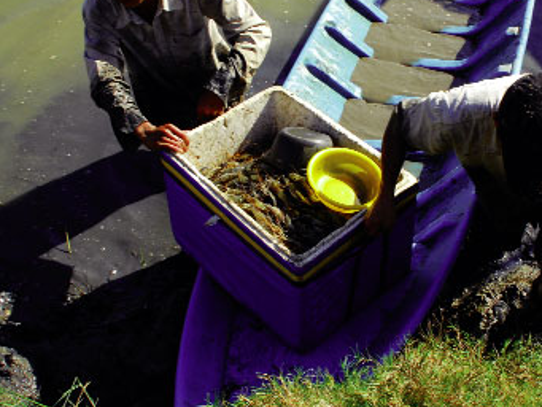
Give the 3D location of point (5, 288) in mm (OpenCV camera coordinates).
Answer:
(-1777, 565, 4609)

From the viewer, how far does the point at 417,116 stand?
299cm

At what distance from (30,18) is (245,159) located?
166 inches

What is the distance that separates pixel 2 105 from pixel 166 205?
1.99m

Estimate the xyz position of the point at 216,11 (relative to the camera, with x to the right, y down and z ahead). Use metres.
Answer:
(-0.32, -1.14, 3.85)

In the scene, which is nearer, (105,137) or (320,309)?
(320,309)

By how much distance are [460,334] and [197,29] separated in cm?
233

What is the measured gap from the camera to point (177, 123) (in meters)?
4.46

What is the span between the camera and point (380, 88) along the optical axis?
5.35 m

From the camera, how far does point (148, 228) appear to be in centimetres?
501

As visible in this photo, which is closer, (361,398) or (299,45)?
(361,398)

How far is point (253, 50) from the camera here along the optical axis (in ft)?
12.7

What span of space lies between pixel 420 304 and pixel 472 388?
66 cm

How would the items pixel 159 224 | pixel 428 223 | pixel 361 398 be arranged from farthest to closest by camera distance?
pixel 159 224 > pixel 428 223 > pixel 361 398

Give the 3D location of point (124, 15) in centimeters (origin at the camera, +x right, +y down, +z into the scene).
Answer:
(-83, -108, 376)

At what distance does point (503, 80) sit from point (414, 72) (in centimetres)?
252

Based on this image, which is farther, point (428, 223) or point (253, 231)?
point (428, 223)

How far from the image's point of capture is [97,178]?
5394 millimetres

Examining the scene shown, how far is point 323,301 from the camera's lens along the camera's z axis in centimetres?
318

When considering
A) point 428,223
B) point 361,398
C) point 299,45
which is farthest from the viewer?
point 299,45

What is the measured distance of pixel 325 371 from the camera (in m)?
3.27

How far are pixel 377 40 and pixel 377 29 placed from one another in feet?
0.58

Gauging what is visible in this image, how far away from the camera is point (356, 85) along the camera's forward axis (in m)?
5.39
